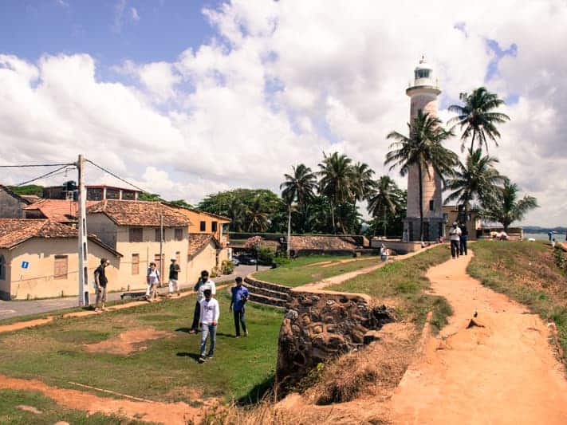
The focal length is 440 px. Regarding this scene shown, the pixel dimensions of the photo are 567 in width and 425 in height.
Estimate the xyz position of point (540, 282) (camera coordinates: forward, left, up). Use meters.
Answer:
(18.62, -10.79, -2.95)

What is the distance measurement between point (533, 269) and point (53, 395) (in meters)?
24.3

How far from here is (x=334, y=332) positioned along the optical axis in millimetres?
8766

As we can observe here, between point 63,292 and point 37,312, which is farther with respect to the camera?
point 63,292

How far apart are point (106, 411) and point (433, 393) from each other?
208 inches

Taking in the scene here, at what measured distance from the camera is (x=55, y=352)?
11194 millimetres

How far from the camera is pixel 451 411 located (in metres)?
5.35

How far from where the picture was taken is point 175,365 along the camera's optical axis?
10330 millimetres

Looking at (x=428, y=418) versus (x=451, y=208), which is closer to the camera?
(x=428, y=418)

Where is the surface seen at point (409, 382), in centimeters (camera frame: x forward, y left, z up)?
(621, -177, -239)

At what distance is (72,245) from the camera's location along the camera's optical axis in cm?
2587

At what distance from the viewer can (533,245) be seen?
31.9 metres

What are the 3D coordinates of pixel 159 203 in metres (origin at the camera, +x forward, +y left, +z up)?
(34.92, 9.88, 0.69)

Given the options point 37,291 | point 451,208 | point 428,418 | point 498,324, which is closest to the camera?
point 428,418

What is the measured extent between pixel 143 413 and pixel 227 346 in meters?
4.81

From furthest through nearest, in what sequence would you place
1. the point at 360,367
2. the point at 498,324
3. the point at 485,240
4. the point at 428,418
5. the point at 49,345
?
1. the point at 485,240
2. the point at 49,345
3. the point at 498,324
4. the point at 360,367
5. the point at 428,418

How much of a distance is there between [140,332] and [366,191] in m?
45.3

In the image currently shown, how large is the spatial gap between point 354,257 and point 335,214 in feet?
62.9

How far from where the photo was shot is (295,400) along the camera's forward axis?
274 inches

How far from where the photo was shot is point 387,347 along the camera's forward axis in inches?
292

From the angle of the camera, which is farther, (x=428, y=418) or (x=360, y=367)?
(x=360, y=367)

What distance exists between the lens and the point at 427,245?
3328 centimetres

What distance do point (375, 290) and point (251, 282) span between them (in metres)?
11.2
